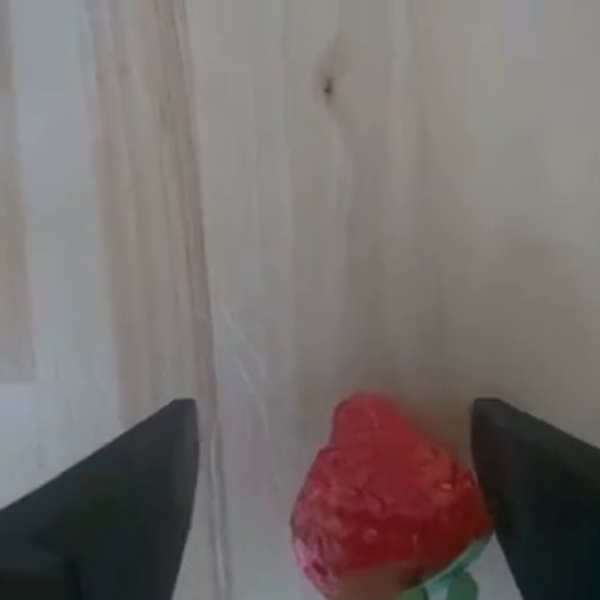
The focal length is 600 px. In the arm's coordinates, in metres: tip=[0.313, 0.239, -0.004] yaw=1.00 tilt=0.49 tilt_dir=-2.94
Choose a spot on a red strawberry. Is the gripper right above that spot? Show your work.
Red strawberry: pixel (361, 562)
Spot straight below the gripper: (352, 429)
Offset right in the image ~ 0.003 m
Offset up in the image ~ -0.022 m
Image right, in the arm's axes = (cos(yaw), sin(yaw)) = (cos(1.00), sin(1.00)) = (0.540, 0.841)
Image up, in the arm's axes = (-sin(yaw), cos(yaw)) = (-0.841, 0.540)
Move = offset right * image right + offset up * image up = 0.003 * (0.540, 0.841) + (-0.022) * (-0.841, 0.540) = (0.020, -0.009) m
Goal = tip + move = (0.313, 0.239) + (0.020, -0.009) = (0.333, 0.230) m
Distance to move = sqrt(0.020**2 + (-0.009)**2) = 0.022 m
Lined up (within 0.02 m)? 0.022 >= 0.02, so no
